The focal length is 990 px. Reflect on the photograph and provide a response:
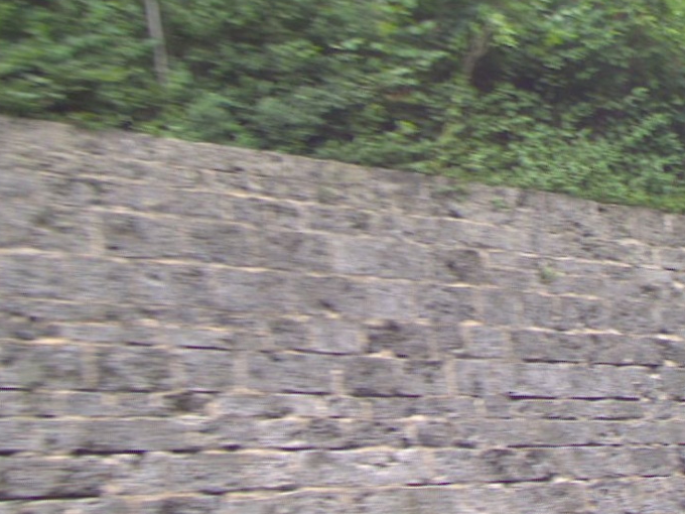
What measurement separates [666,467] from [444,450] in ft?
7.34

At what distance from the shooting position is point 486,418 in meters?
7.57

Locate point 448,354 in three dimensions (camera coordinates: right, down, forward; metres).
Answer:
(0.83, 0.72, 7.60)

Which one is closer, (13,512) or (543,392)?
(13,512)

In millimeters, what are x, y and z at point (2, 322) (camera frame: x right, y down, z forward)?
(-2070, 395, 6241)

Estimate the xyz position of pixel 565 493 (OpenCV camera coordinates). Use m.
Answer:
(1.78, 1.80, 7.63)

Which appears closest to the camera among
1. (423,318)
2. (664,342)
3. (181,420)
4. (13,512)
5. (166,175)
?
(13,512)

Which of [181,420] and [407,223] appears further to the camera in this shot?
[407,223]

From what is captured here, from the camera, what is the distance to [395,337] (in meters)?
7.42

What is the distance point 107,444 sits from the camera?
20.4 ft

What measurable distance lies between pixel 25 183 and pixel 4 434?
5.14 ft

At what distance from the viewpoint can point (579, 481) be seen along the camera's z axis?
7.73m

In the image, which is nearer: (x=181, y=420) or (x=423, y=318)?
(x=181, y=420)

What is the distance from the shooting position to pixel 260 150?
7.47 m

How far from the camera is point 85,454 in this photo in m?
6.15

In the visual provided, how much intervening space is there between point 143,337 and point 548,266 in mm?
3528

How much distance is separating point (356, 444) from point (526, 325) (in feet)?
6.17

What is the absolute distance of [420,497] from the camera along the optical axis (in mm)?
7009

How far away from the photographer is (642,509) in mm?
7978

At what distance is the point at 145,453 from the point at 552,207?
414 cm

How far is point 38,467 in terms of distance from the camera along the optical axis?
6025mm

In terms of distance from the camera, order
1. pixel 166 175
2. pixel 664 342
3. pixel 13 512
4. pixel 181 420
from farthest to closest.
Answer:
pixel 664 342, pixel 166 175, pixel 181 420, pixel 13 512

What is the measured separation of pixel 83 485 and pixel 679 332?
541 cm
